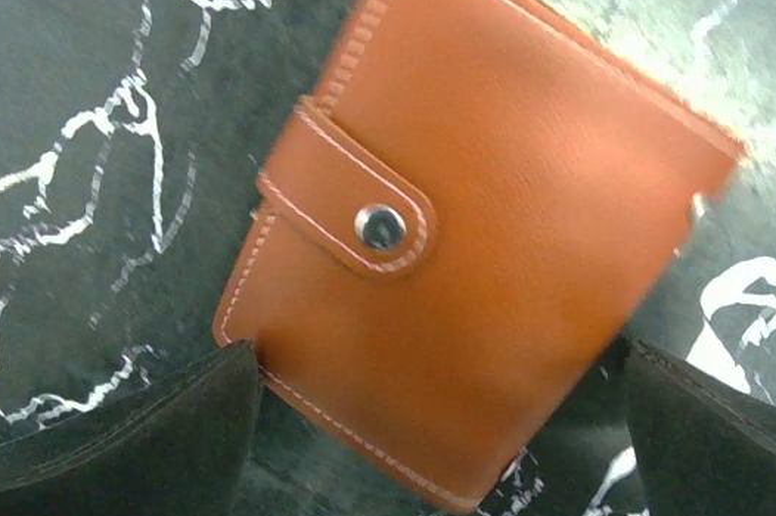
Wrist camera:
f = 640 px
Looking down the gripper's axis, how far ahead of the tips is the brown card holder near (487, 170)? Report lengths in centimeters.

1.4 centimeters.

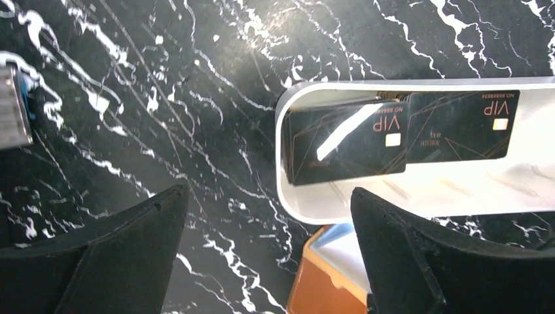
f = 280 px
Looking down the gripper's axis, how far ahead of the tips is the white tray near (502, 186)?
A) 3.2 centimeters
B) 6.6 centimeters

B

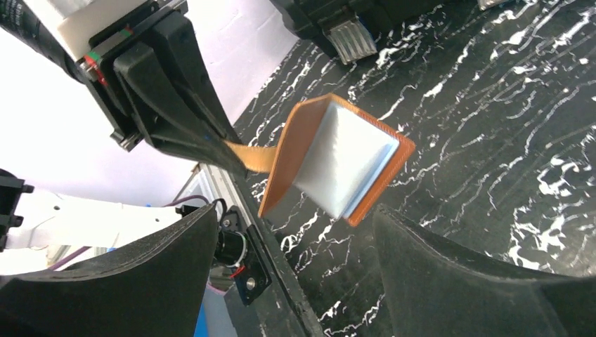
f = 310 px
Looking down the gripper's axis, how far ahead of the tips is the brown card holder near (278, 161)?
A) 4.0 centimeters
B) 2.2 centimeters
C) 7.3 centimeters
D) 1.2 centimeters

C

